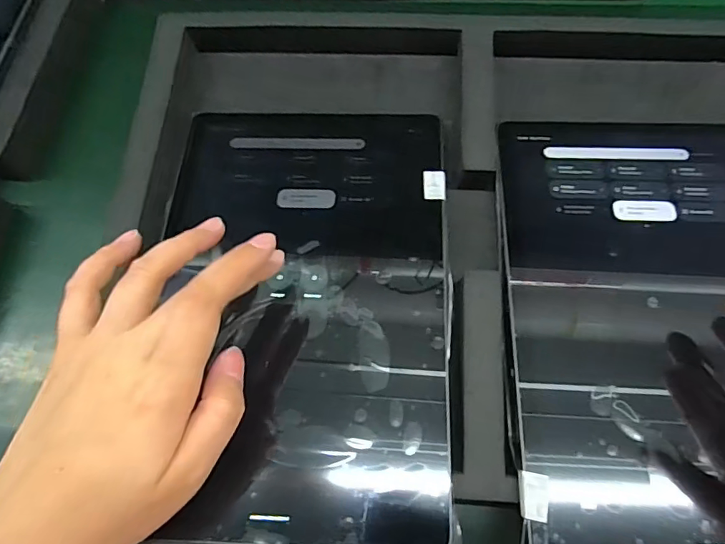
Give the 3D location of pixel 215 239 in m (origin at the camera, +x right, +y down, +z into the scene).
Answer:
(-0.073, -0.016, 0.244)

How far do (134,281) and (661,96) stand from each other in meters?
0.344

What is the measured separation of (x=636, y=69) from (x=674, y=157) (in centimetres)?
7.7

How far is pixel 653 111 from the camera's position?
32.4cm

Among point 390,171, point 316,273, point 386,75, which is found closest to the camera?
point 316,273

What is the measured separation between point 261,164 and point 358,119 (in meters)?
0.072

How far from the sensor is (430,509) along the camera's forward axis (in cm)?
21.8

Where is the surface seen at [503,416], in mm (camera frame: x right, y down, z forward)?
(71, 73, 242)

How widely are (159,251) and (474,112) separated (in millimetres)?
202

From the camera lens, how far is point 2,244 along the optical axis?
0.324m

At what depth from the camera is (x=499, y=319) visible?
0.259 meters

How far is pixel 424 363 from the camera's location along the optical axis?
249mm

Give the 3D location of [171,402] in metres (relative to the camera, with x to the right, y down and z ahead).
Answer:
(-0.074, 0.050, 0.187)

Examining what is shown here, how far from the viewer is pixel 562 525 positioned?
216mm

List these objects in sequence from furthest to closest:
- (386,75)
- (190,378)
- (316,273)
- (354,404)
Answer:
(386,75), (316,273), (354,404), (190,378)

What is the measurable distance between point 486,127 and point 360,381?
17.2 centimetres

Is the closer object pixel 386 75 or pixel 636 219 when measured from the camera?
pixel 636 219

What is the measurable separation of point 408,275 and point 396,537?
0.429ft

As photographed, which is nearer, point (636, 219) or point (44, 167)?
point (636, 219)

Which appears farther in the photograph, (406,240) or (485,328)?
(406,240)

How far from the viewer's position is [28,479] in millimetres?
183

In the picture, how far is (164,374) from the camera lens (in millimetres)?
188

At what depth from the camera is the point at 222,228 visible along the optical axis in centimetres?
24.8
